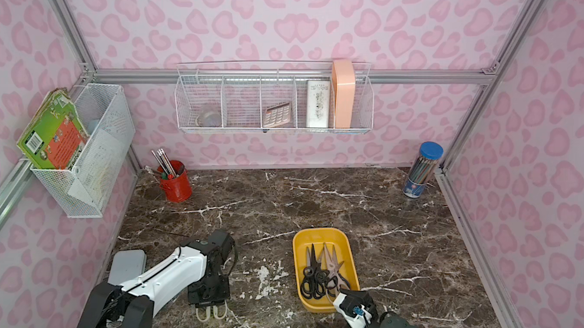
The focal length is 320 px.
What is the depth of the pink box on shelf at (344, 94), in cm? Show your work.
Endpoints: (344, 60), (344, 128)
Real size ~ 18.3 cm
Size in the image = 128 - 60 = 68 px
Depth = focal length * real size / size in the image = 320 * 18.3 / 68 = 86.1 cm
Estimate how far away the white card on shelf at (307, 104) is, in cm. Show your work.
Endpoints: (307, 80), (307, 128)
Real size ~ 13.6 cm
Size in the image = 128 - 80 = 48 px
Depth = focal length * real size / size in the image = 320 * 13.6 / 48 = 90.7 cm
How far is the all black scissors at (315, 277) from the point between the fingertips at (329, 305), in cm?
14.4
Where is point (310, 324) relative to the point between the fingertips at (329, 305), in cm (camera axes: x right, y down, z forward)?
-3.6, 8.0, 8.6
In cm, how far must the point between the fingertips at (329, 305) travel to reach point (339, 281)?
15.0
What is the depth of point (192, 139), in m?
1.184
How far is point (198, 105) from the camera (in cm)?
102.0
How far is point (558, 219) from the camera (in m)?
0.798
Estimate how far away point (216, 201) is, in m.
1.137
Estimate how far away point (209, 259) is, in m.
0.649
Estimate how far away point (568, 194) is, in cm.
76.8
